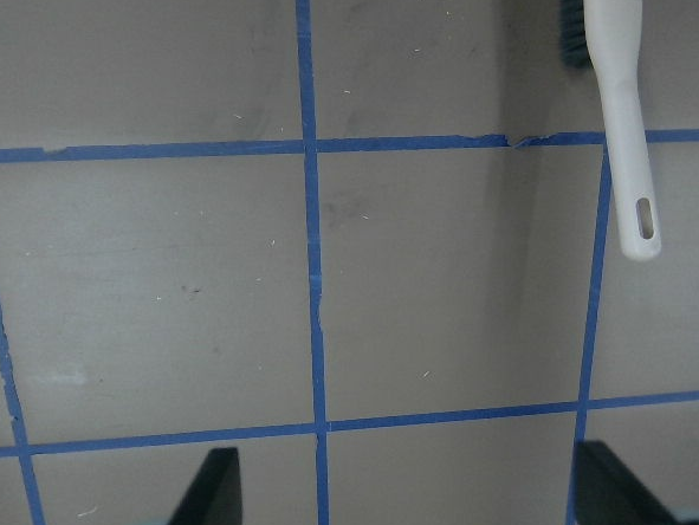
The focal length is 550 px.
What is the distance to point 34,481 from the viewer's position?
1.519 feet

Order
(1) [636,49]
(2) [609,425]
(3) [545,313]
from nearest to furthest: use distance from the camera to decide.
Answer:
(1) [636,49] < (3) [545,313] < (2) [609,425]

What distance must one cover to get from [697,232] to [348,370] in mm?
318

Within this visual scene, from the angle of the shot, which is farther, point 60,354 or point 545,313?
point 545,313

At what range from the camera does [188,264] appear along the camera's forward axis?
42.5 centimetres

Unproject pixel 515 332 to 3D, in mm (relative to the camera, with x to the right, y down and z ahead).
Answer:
(142, 60, 468)

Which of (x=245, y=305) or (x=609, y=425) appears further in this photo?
(x=609, y=425)

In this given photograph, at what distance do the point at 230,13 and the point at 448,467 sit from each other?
1.365ft

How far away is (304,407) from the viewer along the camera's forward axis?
18.44 inches

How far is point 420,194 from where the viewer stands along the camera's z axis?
42.7 cm

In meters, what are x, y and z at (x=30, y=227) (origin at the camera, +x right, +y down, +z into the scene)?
(-0.235, -0.026, 0.407)

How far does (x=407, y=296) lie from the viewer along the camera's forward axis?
0.449 m

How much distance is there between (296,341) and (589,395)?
270mm

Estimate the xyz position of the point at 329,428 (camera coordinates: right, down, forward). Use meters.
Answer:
(-0.017, 0.144, 0.476)

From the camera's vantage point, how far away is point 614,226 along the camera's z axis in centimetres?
44.9

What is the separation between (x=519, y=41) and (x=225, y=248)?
0.270 m

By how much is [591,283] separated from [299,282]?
247 mm

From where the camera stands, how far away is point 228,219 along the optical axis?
419mm

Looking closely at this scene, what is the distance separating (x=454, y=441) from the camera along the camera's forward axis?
0.492m

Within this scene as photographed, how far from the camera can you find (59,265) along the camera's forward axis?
0.417 m

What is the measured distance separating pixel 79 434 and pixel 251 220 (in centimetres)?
23.0

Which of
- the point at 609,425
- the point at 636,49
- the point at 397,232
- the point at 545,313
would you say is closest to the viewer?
the point at 636,49

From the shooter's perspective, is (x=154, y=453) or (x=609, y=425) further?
(x=609, y=425)
